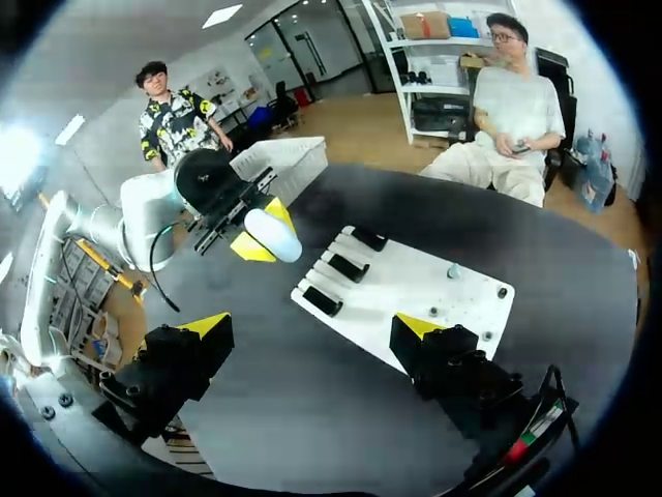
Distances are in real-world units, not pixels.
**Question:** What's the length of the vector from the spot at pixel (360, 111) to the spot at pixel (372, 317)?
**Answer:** 332.7 cm

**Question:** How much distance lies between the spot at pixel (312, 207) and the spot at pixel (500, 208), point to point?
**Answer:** 38.0 cm

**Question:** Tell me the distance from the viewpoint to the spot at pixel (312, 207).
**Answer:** 47.1 cm

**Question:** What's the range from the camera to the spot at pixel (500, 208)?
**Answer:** 28.3 cm

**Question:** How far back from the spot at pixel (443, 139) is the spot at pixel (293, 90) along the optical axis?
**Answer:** 223.4 cm

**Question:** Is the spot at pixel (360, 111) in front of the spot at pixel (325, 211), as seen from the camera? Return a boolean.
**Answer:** False

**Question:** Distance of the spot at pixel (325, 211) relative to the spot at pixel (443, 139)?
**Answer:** 194.4 cm

